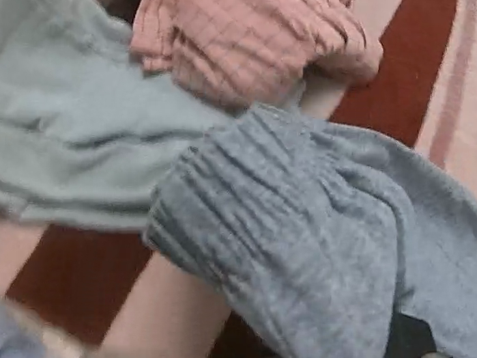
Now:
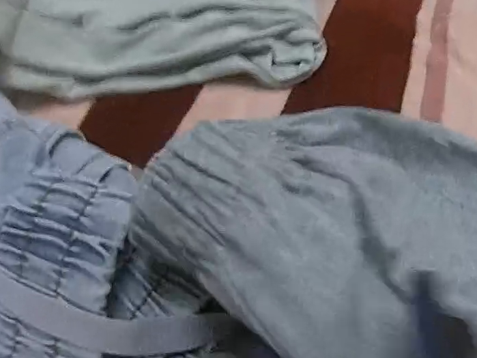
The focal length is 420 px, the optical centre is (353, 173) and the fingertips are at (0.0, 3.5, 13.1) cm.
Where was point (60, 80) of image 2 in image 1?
[12, 197]
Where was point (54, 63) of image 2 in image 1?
[5, 177]
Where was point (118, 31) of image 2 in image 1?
[76, 147]
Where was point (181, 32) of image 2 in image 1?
[142, 163]
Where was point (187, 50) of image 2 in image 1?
[146, 189]
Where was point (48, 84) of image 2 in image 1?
out of view
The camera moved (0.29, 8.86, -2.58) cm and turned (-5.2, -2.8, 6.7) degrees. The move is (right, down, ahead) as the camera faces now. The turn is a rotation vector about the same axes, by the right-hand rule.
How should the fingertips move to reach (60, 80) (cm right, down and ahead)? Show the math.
Same point in image 1: (12, 197)
Lens distortion: too large to triangulate
Depth by eye ≈ 24.4 cm
Right of the camera ≈ -21.3 cm
Down from the camera ≈ -6.7 cm
From the fingertips = (right, down, depth) - fingertips = (-21.3, -6.7, 24.4) - (0.0, 3.5, 13.1) = (-21.3, -10.2, 11.3) cm
Between the fingers? no
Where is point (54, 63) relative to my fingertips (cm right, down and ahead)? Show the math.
Same point in image 1: (5, 177)
Lens distortion: too large to triangulate
Depth by eye ≈ 24.0 cm
Right of the camera ≈ -21.8 cm
Down from the camera ≈ -7.9 cm
From the fingertips = (right, down, depth) - fingertips = (-21.8, -7.9, 24.0) - (0.0, 3.5, 13.1) = (-21.8, -11.4, 10.9) cm
Between the fingers? no
